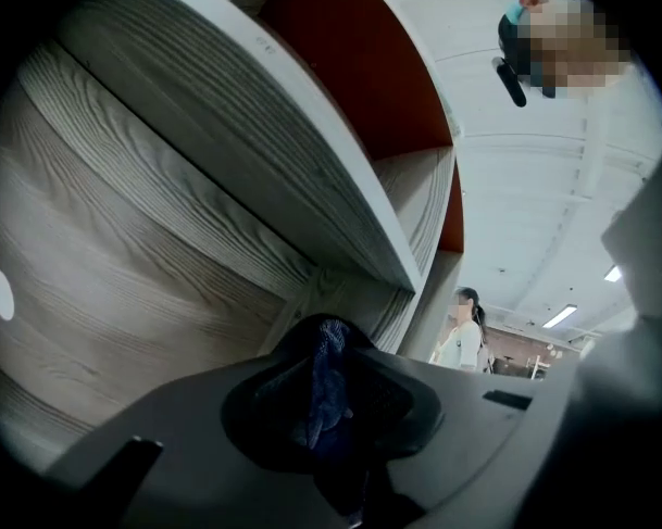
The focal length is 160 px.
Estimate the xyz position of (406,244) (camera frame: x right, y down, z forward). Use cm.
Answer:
(3.8, -1.0, 7.9)

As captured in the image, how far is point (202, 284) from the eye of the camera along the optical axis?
0.410 feet

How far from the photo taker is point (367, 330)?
11.0 centimetres

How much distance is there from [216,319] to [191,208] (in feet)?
0.344

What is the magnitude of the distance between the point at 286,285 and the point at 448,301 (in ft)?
1.065

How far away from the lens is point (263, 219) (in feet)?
0.438

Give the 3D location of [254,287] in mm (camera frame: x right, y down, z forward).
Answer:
(-77, 23, 157)

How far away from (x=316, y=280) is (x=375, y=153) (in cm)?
23.0

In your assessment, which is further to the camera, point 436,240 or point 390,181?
point 390,181

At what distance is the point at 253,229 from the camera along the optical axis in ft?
0.439

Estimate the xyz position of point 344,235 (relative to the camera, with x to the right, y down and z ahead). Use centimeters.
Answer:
(0.7, -1.5, 8.4)

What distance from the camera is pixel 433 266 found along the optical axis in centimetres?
35.6

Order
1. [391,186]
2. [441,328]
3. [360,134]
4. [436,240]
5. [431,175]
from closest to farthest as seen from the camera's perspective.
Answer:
1. [436,240]
2. [431,175]
3. [391,186]
4. [360,134]
5. [441,328]

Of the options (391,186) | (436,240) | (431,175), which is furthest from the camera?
(391,186)

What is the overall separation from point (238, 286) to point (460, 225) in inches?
14.77

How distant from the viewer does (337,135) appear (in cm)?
4.0

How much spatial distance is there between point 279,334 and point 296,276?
0.209 ft

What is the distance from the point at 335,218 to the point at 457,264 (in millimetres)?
378

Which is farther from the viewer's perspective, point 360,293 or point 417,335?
point 417,335

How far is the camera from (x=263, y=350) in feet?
0.541

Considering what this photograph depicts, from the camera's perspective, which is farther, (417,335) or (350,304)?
(417,335)

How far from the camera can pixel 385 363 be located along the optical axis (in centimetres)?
7.3

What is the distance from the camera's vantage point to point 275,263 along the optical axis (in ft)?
0.507
